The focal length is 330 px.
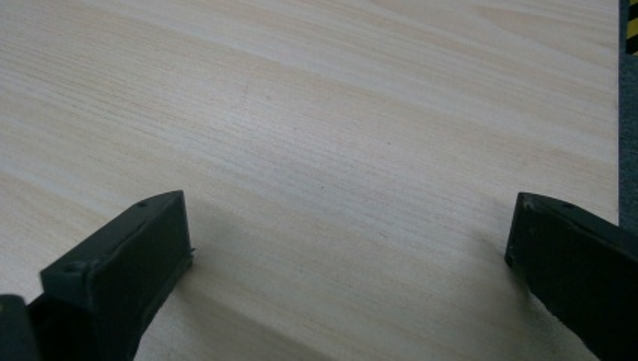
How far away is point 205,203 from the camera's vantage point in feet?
0.345

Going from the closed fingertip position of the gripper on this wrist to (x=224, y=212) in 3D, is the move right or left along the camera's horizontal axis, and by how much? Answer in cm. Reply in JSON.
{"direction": "left", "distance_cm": 3.8}

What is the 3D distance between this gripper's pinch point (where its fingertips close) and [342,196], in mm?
6

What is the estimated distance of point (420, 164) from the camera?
111 mm

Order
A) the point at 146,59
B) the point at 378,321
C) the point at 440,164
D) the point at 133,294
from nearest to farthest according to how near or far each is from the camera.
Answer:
1. the point at 133,294
2. the point at 378,321
3. the point at 440,164
4. the point at 146,59

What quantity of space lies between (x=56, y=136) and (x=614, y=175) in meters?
0.195

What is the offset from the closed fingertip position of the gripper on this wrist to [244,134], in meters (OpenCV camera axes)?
(-0.035, -0.023, 0.005)

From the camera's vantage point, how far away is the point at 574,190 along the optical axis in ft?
0.351

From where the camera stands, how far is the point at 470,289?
9.3cm

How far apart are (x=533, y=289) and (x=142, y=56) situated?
160 mm

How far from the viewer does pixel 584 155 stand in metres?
0.113

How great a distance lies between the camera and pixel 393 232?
3.97 inches

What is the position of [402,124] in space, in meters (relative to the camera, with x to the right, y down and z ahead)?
(0.031, -0.020, 0.119)

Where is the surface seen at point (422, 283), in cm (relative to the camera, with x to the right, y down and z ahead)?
(3.0, 3.0, 9.4)

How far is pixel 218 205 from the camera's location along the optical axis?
10.5cm

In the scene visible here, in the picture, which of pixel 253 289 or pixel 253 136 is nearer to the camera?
pixel 253 289

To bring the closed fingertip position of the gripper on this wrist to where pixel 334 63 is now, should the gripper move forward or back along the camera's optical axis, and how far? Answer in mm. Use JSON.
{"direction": "forward", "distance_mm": 20}

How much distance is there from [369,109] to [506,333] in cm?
8.3

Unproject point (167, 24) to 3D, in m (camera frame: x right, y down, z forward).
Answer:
(-0.067, -0.069, 0.144)

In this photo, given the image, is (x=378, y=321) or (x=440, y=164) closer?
(x=378, y=321)

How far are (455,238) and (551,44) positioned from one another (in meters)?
0.102

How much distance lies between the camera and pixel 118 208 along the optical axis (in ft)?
0.344

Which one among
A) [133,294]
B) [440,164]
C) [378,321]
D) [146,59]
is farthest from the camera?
[146,59]

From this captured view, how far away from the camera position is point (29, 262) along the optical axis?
0.097 m

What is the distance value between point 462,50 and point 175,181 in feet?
0.407

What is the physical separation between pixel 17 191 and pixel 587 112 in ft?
0.666
